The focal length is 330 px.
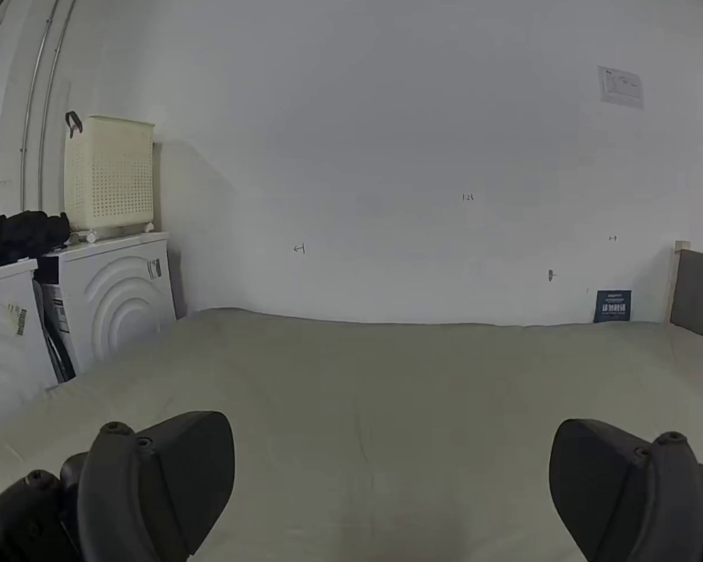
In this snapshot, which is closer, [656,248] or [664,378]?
[664,378]

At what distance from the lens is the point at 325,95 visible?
1.122m

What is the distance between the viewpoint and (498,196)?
3.510 feet

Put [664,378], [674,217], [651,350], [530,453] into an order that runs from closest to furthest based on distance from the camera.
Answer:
[530,453]
[664,378]
[651,350]
[674,217]

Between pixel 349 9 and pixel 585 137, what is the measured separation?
41.90 inches

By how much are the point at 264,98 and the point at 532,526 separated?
4.935 feet

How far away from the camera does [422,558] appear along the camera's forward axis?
0.997 ft

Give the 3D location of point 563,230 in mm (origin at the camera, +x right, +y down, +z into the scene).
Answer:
(786, -191, 1038)

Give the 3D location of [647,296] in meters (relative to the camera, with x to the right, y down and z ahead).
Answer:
(1.227, 0.075, 0.985)

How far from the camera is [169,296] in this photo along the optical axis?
1311 millimetres

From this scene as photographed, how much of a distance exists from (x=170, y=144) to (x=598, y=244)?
1.910 meters

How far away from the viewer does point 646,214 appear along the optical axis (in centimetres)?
92.9

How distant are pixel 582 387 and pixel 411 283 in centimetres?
70.9

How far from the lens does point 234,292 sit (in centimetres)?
138.4

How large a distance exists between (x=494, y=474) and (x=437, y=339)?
596mm

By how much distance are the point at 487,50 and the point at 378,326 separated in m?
1.121

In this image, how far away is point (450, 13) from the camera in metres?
0.938

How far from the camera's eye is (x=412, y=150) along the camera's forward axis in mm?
1100

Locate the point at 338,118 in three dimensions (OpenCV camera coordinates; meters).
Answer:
(-0.061, -0.606, 1.131)

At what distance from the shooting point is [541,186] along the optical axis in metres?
1.025

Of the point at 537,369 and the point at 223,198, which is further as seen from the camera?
the point at 223,198

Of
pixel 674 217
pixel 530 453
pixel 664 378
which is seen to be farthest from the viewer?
pixel 674 217

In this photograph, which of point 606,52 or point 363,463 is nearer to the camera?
point 363,463
